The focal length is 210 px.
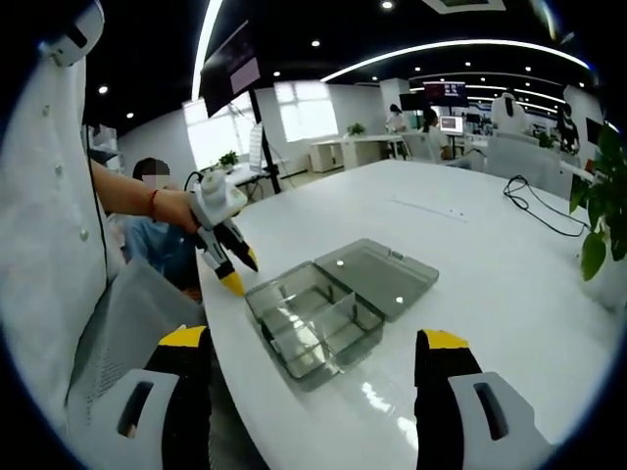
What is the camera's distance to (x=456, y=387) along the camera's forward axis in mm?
62

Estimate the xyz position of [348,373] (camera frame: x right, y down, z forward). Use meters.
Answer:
(0.038, 0.148, 0.192)

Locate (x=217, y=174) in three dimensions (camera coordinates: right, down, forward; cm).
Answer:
(-13.4, -9.0, 25.7)

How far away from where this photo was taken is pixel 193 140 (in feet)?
12.670

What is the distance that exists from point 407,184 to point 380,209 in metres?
0.253

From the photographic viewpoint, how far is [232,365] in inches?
8.62

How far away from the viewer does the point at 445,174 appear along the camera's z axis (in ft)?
2.520

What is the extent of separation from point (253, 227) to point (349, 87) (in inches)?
253.10

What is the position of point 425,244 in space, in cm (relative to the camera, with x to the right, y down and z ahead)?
(22.1, 0.9, 37.0)

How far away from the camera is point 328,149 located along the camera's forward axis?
15.601ft

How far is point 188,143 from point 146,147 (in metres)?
1.156

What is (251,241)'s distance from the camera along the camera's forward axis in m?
0.535

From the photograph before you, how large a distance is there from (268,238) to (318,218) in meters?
0.149

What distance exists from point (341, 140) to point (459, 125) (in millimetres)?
2523

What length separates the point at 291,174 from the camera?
523.1cm

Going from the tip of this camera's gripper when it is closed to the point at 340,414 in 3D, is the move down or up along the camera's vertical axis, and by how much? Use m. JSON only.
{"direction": "down", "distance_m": 0.111}

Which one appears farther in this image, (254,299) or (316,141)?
(316,141)

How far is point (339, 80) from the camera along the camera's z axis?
4.795 metres

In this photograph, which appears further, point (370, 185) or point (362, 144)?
point (362, 144)

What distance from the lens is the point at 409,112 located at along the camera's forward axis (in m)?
3.289

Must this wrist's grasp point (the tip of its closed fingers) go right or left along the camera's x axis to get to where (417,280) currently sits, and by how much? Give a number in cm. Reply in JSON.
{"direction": "right", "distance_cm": 14.3}

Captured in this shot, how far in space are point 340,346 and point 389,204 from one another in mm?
461

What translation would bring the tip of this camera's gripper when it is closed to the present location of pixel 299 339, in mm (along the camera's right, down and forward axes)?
(-21, 52, 91)

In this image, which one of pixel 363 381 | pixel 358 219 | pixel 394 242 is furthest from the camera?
pixel 358 219

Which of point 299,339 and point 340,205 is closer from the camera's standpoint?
point 299,339

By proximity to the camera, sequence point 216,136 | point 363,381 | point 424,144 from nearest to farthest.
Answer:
1. point 363,381
2. point 424,144
3. point 216,136

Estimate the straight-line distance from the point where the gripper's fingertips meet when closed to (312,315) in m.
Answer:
0.160
